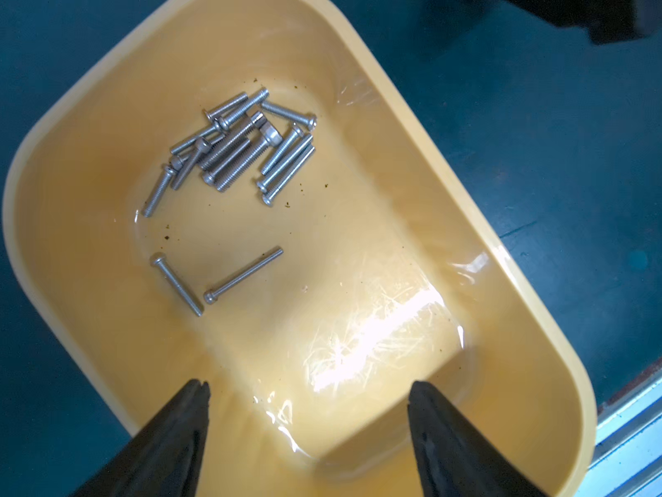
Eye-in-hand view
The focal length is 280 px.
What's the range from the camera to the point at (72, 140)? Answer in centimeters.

10.8

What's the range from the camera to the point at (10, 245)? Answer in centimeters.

10.2

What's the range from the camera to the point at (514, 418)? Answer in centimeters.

14.5

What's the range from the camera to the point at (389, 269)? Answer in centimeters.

17.1

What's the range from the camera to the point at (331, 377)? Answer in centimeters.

17.7

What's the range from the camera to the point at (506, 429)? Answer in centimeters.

14.7

